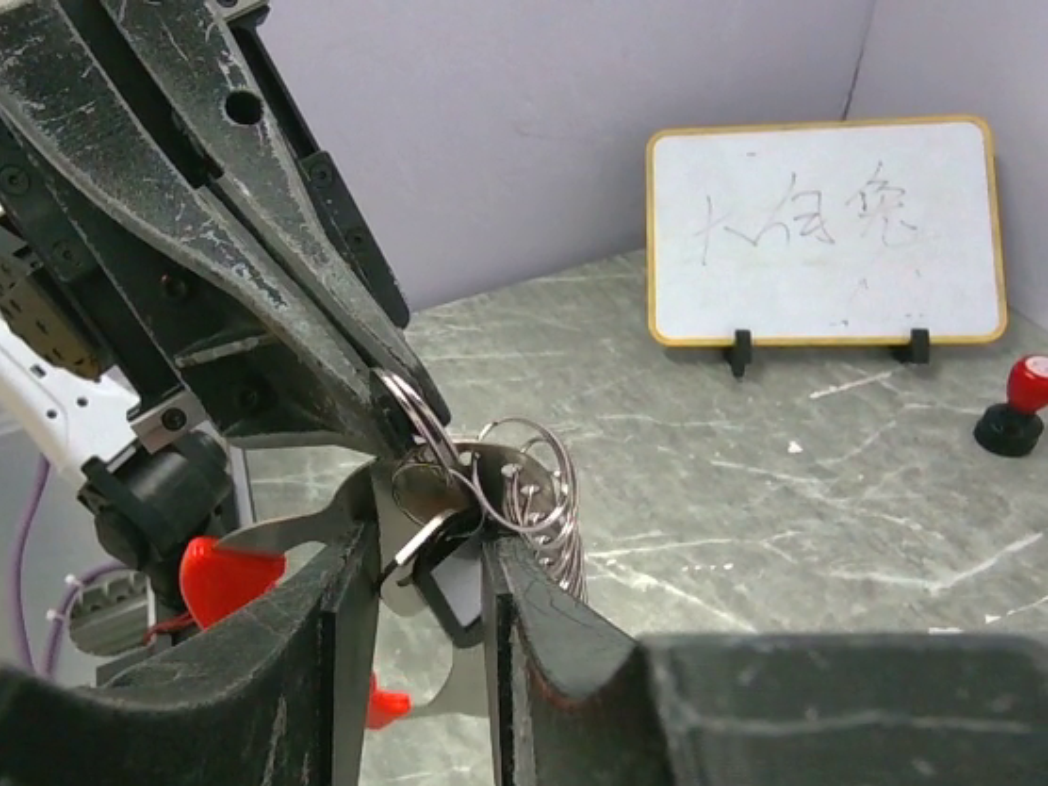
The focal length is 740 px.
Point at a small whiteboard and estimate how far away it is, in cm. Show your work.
Position in the image: (818, 234)
Endpoints: (646, 240), (998, 229)
Size in the image = √((998 − 646)² + (240 − 229)²) = 352 px
True size ≈ 30.2 cm
Depth = focal length × true size ÷ size in the image = 740 × 30.2 ÷ 352 = 63.5 cm
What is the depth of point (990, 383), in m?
0.622
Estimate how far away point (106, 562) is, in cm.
59.0
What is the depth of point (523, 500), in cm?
14.3
